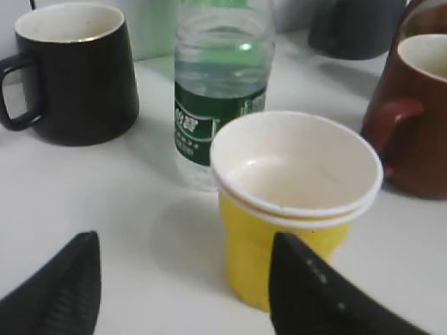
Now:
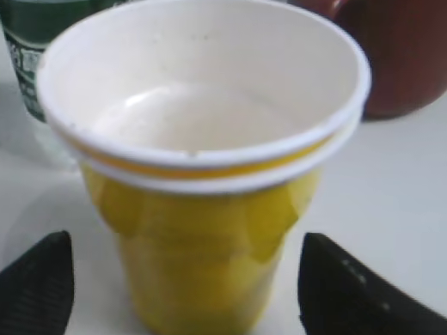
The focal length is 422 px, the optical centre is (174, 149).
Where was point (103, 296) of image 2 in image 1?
[209, 272]
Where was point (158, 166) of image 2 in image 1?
[262, 208]
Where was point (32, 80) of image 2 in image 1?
[187, 133]
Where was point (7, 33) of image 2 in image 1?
[177, 103]
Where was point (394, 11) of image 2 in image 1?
[441, 128]
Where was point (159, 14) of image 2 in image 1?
[274, 119]
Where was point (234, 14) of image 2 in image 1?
[317, 126]
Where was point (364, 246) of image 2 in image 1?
[382, 282]
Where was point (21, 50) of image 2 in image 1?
[185, 116]
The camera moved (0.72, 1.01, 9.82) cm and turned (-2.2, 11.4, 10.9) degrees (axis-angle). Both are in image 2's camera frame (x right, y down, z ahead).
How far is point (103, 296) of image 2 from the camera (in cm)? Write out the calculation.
Match in image 1: (209, 272)
Lens distortion: small
With the camera's turn undone = (209, 272) rotated by (2.2, -11.4, -10.9) degrees = (146, 254)
Disparity in x = 146 - 103 = 43 px
Pixels from centre = 146 - 174 = -28 px
Depth = (focal length * move right - pixels from centre * move ahead) / disparity = (422 * 0.72 - (-28) * 9.82) / 43 = (303.84 - (-274.96)) / 43 = 578.8 / 43 = 13.5 cm
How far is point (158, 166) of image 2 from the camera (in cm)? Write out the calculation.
Match in image 1: (262, 208)
Lens distortion: small
With the camera's turn undone = (262, 208) rotated by (2.2, -11.4, -10.9) degrees = (185, 181)
Disparity in x = 185 - 158 = 27 px
Pixels from centre = 185 - 174 = 11 px
Depth = (focal length * move right - pixels from centre * move ahead) / disparity = (422 * 0.72 - 11 * 9.82) / 27 = (303.84 - 108.02) / 27 = 195.82 / 27 = 7.3 cm
